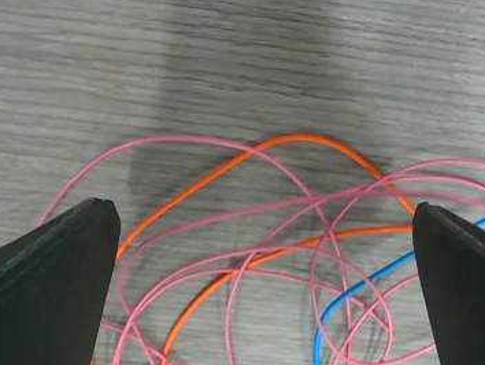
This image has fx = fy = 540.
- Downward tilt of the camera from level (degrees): 68
